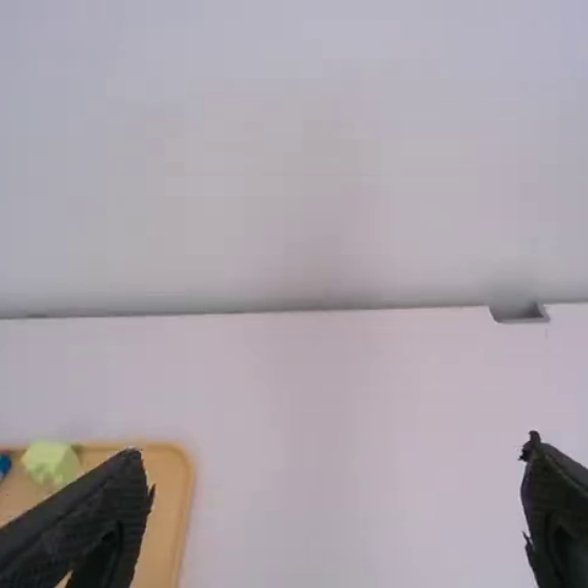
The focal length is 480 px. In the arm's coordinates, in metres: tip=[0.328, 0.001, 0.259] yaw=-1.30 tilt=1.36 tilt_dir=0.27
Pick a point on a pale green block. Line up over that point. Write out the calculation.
Pale green block: pixel (50, 462)
Where the gripper would land: below the picture
Gap right in the picture ≈ -0.226 m
Gap up in the picture ≈ 0.165 m
Picture right, in the arm's axes = (cos(yaw), sin(yaw)) = (cos(-1.30), sin(-1.30)) = (0.267, -0.964)
Picture up, in the arm's axes = (-sin(yaw), cos(yaw)) = (0.964, 0.267)
Move = gap right · picture right + gap up · picture up = -0.226 · (0.267, -0.964) + 0.165 · (0.964, 0.267) = (0.099, 0.262) m
Goal = tip + move = (0.328, 0.001) + (0.099, 0.262) = (0.427, 0.263) m
Length of the move = √(0.099² + 0.262²) = 0.280 m
Lined up before moving (within 0.02 m)? 0.280 ≥ 0.02, so no
